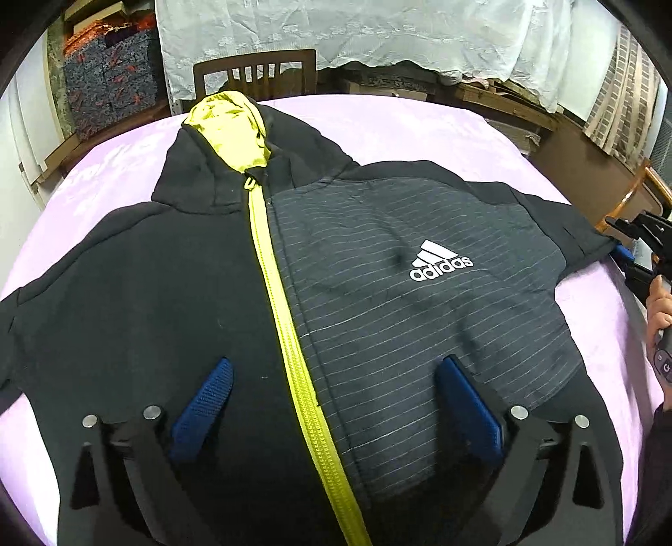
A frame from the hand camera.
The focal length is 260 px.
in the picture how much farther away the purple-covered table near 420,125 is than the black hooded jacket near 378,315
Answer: 20.9 cm
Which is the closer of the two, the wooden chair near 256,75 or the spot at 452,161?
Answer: The spot at 452,161
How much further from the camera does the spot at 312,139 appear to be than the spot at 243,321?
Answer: 10.3 cm
